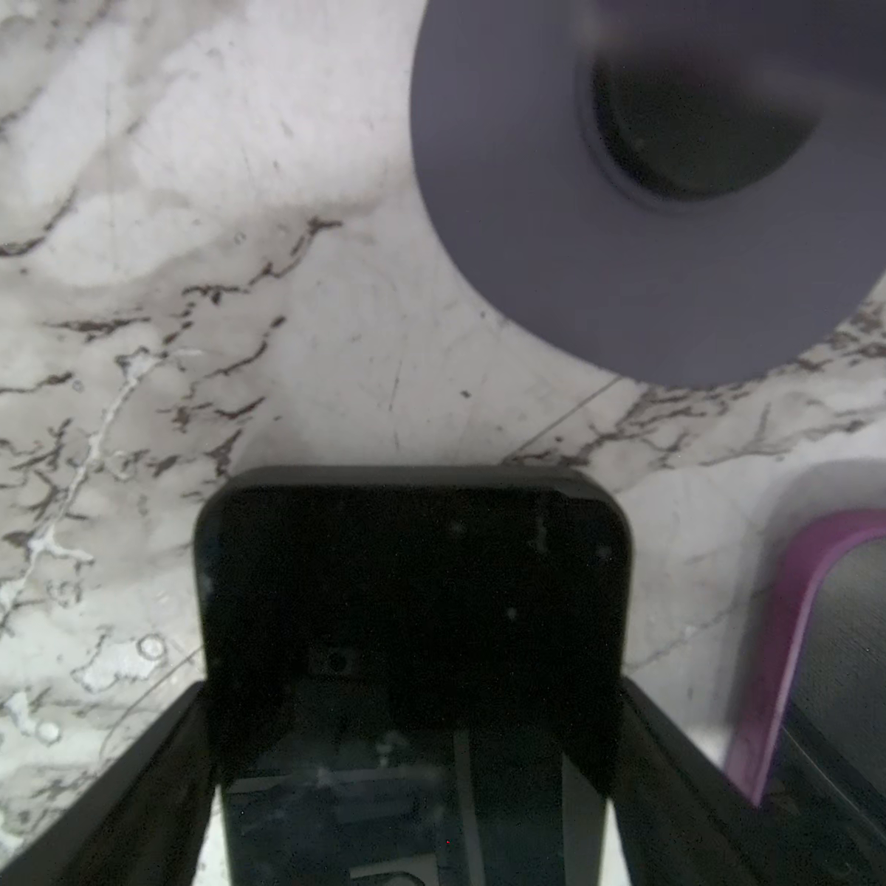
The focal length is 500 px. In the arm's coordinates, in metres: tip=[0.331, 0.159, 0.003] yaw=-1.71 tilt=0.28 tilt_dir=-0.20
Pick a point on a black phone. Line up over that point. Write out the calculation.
Black phone: at (411, 601)
Where the gripper would land: (419, 714)
Offset right in the picture ≈ -0.001 m
Offset up in the picture ≈ 0.029 m
Picture right, in the arm's axes = (cos(yaw), sin(yaw)) = (cos(-1.71), sin(-1.71)) = (-0.139, -0.990)
Picture up, in the arm's axes = (-sin(yaw), cos(yaw)) = (0.990, -0.139)
Move = offset right × picture right + offset up × picture up = -0.001 × (-0.139, -0.990) + 0.029 × (0.990, -0.139) = (0.029, -0.003) m
New position = tip + move = (0.331, 0.159) + (0.029, -0.003) = (0.360, 0.156) m
Distance to move = √(0.029² + (-0.003)²) = 0.029 m
Already lined up (within 0.02 m)? 0.029 ≥ 0.02, so no
